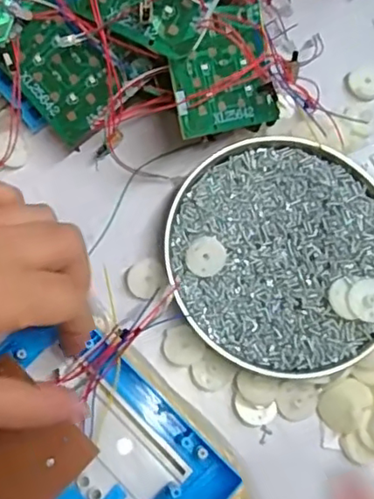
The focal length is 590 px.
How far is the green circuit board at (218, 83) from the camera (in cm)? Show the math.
Edges: (221, 5), (244, 129)
Real size: about 7.0 cm
Size in pixels = sqrt((244 - 221)^2 + (129 - 5)^2) = 126 px
Depth = focal length * real size / size in pixels = 590 * 7.0 / 126 = 32.8 cm
